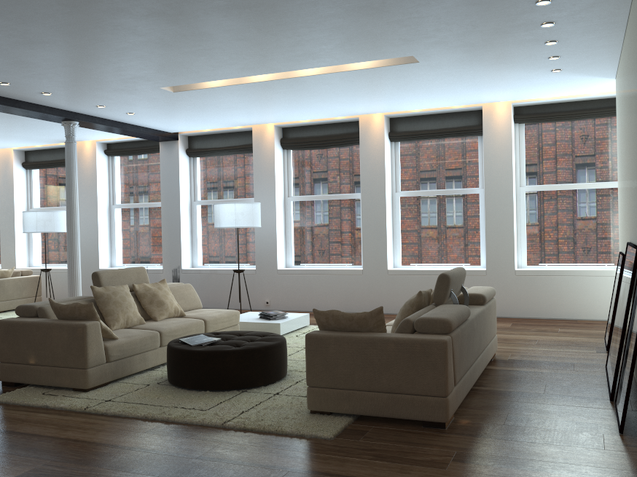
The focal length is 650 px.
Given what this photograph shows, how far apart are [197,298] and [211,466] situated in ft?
14.1

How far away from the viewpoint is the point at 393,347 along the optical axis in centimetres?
430

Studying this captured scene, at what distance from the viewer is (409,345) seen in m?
4.26

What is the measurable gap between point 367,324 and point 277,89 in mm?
4107

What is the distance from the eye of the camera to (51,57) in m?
6.06

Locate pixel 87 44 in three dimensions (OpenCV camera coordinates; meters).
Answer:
(-2.04, -1.71, 5.67)

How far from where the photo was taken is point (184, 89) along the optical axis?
7.68m

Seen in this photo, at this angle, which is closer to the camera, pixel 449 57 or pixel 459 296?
pixel 459 296

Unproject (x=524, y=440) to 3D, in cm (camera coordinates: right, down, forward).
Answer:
(126, 123, 396)

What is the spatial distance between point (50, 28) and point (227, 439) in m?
3.55

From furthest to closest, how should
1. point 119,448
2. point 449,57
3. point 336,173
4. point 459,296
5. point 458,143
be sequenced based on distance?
point 336,173 → point 458,143 → point 449,57 → point 459,296 → point 119,448

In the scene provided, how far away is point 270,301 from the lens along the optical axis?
10.5 meters

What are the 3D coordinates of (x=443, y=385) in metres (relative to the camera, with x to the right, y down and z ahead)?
(0.81, 0.95, 4.18)

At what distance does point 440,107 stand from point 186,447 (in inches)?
259

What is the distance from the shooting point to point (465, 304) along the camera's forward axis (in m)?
5.75

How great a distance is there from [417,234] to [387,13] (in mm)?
5221

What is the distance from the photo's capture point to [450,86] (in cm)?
777

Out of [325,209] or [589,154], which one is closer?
[589,154]

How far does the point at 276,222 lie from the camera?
10.4 metres

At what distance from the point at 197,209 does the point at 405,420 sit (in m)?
7.67

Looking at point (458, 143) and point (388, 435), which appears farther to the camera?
point (458, 143)

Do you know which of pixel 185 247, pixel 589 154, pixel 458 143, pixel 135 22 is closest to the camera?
pixel 135 22

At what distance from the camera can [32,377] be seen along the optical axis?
5.52m
